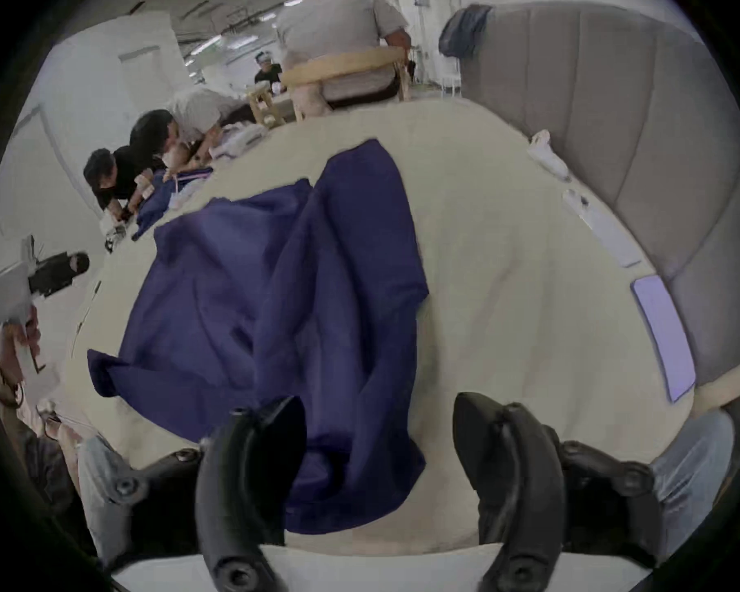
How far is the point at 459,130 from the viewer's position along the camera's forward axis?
42.2 centimetres

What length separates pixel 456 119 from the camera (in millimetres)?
474

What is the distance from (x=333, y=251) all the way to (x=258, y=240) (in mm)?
95

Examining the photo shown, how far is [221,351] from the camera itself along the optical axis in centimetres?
21.1

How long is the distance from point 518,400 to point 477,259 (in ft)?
0.485

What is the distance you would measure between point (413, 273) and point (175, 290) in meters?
0.341

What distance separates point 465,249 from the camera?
239 millimetres

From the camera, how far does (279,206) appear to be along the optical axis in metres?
0.282

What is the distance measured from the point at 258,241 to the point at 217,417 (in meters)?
0.198

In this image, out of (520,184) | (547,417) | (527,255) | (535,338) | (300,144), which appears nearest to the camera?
(547,417)

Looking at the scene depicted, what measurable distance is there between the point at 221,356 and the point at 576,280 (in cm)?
39.7

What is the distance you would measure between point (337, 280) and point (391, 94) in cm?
107.0

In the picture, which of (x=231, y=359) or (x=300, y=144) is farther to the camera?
(x=300, y=144)

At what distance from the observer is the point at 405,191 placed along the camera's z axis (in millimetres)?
306

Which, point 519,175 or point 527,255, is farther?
point 519,175

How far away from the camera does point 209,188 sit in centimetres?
51.2

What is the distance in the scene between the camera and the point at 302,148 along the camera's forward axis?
19.54 inches

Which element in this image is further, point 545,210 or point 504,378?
point 545,210

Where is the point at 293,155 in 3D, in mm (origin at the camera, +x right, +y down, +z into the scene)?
(-191, -343, 483)

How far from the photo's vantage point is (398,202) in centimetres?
29.1

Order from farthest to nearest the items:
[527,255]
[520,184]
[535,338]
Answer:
[520,184], [527,255], [535,338]

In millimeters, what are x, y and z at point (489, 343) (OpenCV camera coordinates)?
(103, 41, 182)

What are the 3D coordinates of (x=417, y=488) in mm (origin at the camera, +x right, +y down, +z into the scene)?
(34, 145, 133)
